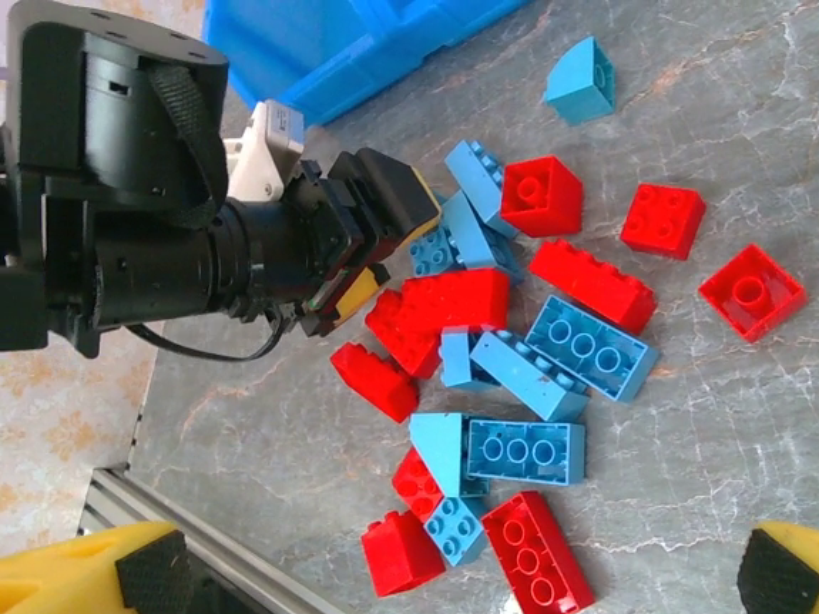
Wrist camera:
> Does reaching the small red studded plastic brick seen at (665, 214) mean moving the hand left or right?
right
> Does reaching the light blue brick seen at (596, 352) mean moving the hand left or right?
right
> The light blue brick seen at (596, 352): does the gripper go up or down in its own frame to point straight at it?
down
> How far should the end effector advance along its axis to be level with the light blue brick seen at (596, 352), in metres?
~0.189 m
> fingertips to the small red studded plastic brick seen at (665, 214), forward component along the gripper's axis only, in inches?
~8.4 in
